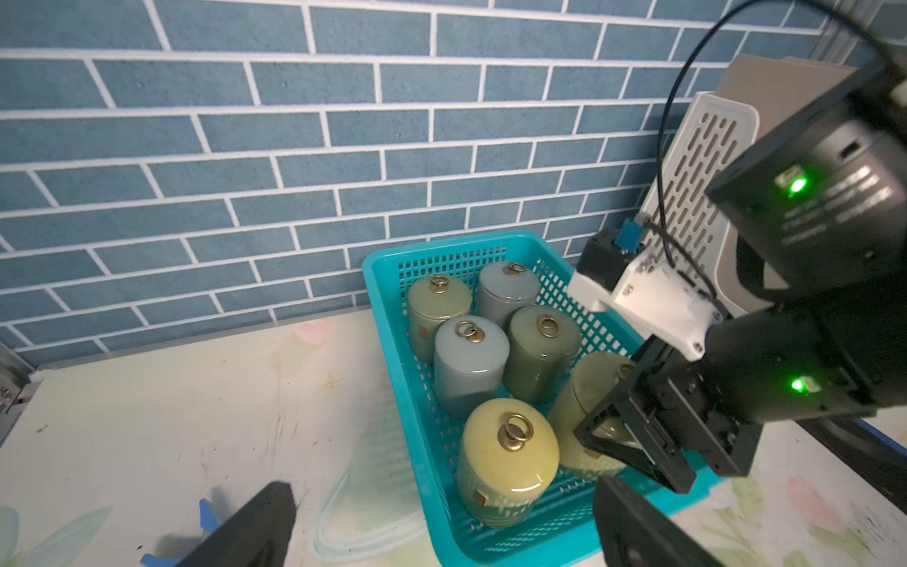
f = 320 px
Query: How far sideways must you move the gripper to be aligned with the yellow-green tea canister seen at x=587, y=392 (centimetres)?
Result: right 11.8 cm
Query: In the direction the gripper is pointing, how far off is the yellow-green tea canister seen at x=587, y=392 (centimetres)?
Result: around 13.9 cm
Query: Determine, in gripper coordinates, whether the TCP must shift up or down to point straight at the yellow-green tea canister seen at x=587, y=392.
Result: down
